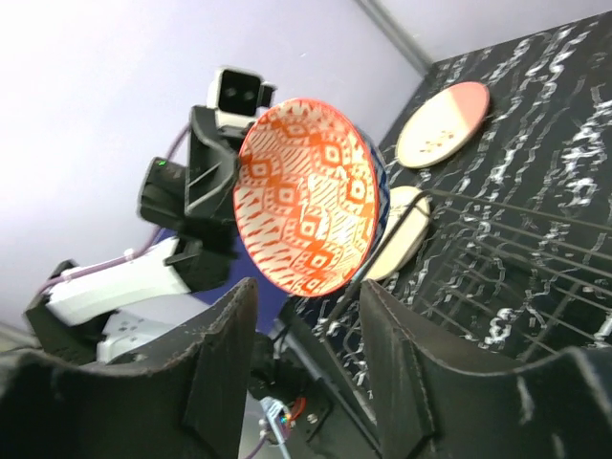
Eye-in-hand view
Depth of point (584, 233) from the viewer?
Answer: Approximately 16.7 inches.
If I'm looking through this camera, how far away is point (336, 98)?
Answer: Approximately 35.1 inches.
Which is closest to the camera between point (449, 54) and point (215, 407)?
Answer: Point (215, 407).
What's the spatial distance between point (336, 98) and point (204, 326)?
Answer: Approximately 34.5 inches.
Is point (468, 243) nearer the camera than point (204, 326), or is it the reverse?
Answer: Point (204, 326).
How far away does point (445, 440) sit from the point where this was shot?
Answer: Approximately 2.4 inches.
